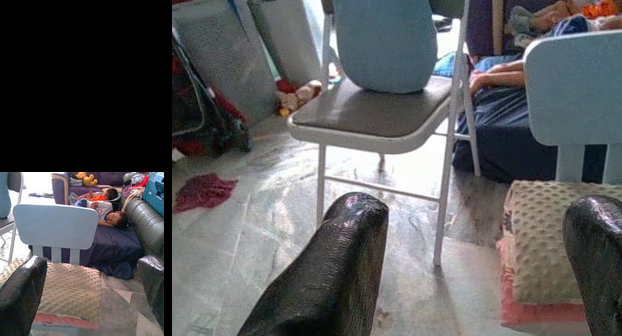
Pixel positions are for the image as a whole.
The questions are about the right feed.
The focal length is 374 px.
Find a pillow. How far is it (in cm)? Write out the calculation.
Pixel: (385, 35)
Edge pixels: (337, 34), (435, 34)
Size in pixels = 435 − 337 = 98 px
Actual size ≈ 25.3 cm
Depth = focal length × actual size ÷ size in pixels = 374 × 25.3 ÷ 98 = 96.6 cm
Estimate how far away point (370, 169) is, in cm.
141.2
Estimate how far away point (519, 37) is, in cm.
175.2
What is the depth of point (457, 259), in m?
1.07
